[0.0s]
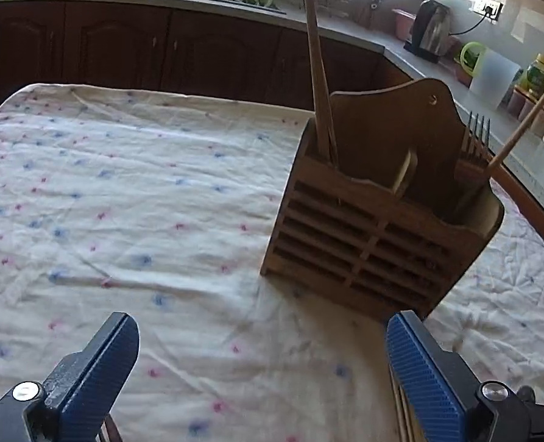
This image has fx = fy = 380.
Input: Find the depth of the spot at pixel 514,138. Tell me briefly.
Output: 0.241 metres, roughly.
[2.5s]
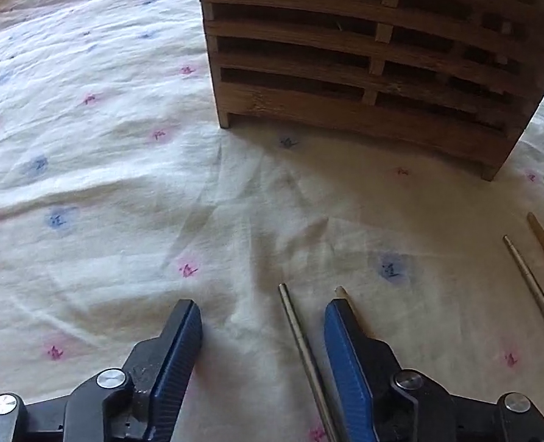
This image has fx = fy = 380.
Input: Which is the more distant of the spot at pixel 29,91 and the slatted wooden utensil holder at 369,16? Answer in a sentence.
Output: It's the spot at pixel 29,91.
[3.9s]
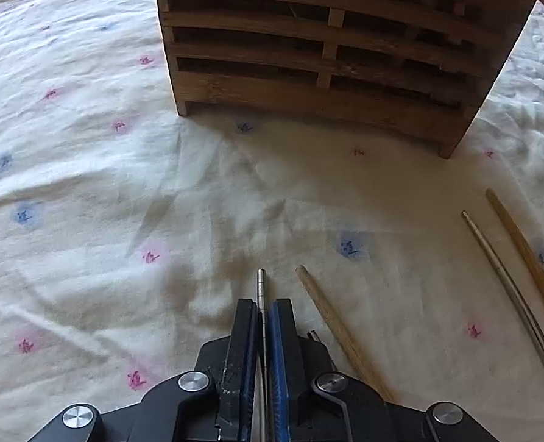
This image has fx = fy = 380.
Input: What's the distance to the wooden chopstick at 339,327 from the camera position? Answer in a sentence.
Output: I'd estimate 0.126 metres.
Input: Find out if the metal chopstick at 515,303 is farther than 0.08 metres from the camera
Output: Yes.
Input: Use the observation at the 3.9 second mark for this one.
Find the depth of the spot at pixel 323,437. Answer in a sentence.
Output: The depth is 0.068 metres.
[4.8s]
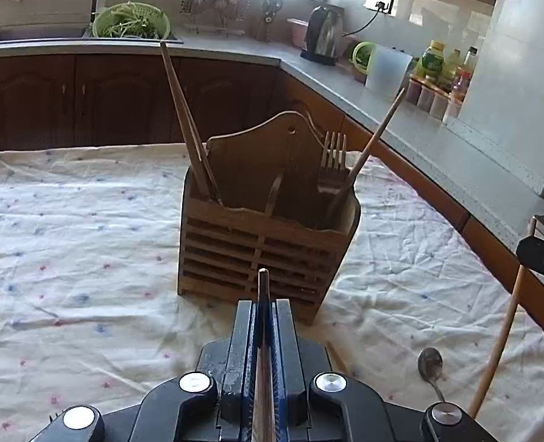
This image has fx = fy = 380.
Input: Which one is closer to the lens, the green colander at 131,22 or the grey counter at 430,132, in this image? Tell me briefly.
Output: the grey counter
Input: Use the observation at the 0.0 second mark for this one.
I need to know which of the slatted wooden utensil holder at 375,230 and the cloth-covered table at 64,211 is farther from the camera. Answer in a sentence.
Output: The cloth-covered table is farther.
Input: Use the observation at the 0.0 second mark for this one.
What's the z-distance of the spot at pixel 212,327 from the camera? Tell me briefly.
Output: Maybe 0.258 metres.
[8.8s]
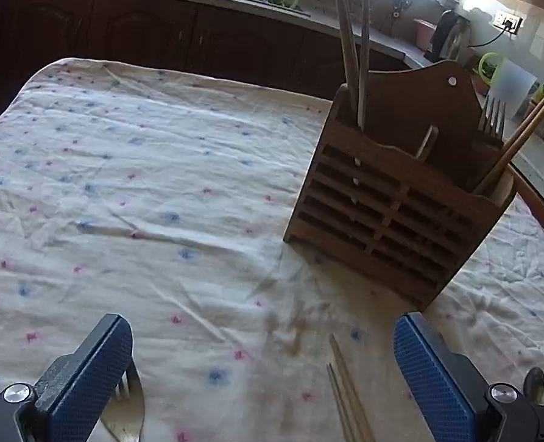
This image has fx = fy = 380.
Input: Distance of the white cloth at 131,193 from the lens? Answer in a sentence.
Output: It's about 0.307 metres away.
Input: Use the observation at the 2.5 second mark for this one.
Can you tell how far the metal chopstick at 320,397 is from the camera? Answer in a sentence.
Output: The depth is 0.110 metres.
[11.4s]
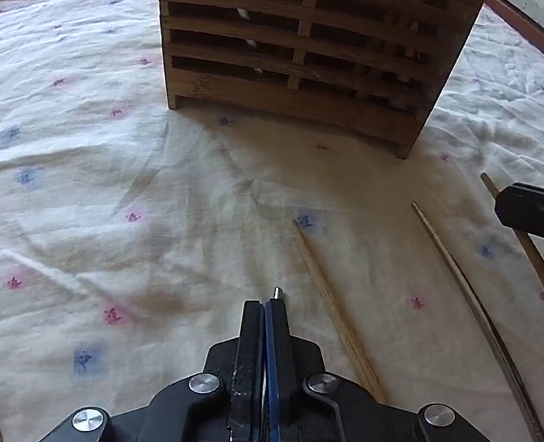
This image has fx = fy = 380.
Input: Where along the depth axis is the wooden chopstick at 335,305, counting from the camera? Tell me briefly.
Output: About 0.144 metres.
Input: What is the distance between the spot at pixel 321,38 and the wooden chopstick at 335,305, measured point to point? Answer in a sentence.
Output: My estimate is 0.117 metres.
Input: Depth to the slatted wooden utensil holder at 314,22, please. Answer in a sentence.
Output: I'd say 0.150 metres.
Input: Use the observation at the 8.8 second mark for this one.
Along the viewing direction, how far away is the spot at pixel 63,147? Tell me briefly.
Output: Estimated at 0.329 metres.
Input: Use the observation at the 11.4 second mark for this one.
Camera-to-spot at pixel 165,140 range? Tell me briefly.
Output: 0.184 metres from the camera.
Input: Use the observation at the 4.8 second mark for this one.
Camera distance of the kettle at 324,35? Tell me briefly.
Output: 1.331 metres.
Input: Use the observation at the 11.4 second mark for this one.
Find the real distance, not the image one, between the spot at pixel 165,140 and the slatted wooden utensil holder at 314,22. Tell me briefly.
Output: Around 0.093 metres, point to point.
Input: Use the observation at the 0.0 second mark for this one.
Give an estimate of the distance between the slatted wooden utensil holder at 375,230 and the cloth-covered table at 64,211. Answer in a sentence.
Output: It comes to 0.259 metres.
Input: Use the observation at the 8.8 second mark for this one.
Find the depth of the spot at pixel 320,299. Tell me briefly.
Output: Estimated at 0.281 metres.
